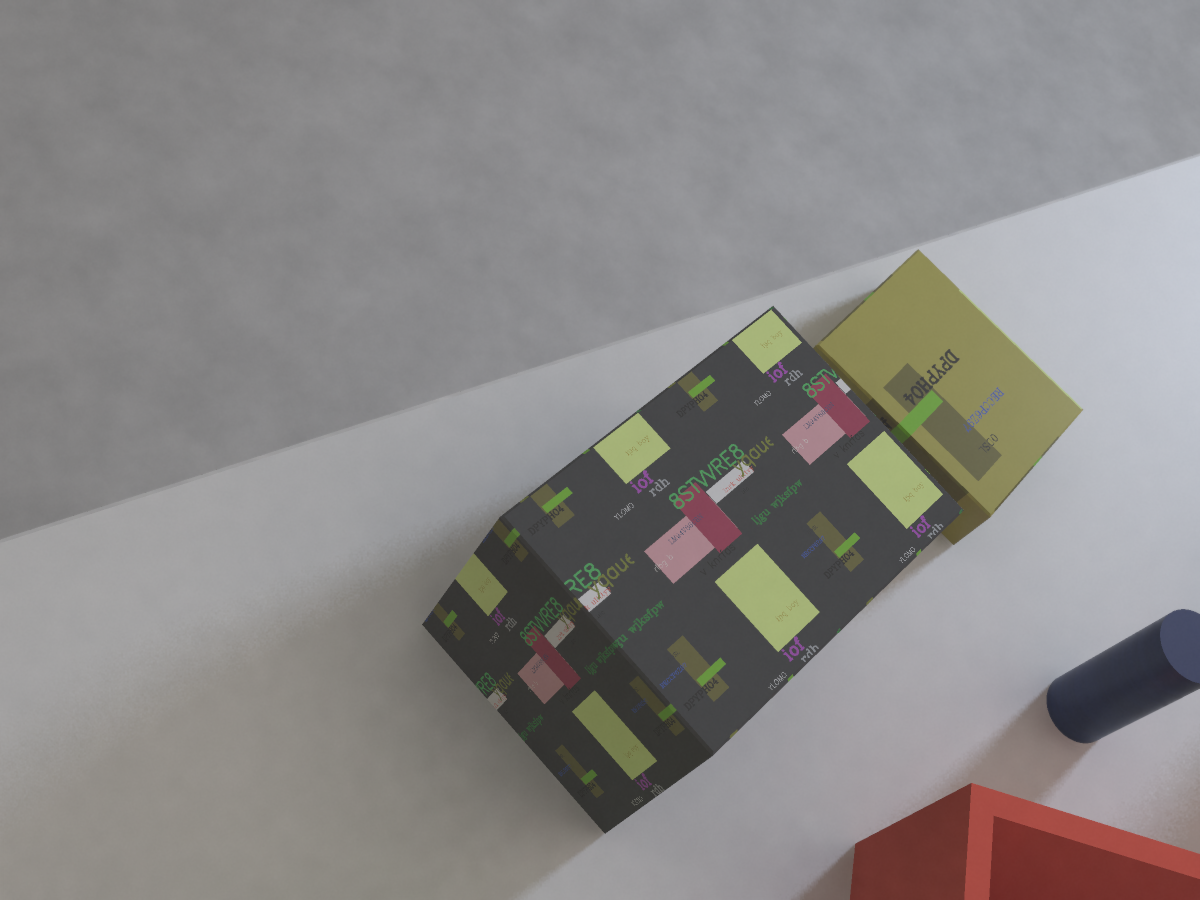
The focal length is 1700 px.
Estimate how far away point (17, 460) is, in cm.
132.4
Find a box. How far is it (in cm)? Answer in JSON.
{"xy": [687, 568], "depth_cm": 49.4}
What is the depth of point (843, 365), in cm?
62.7
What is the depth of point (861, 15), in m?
1.883
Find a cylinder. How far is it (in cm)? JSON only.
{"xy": [1128, 679], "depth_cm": 58.4}
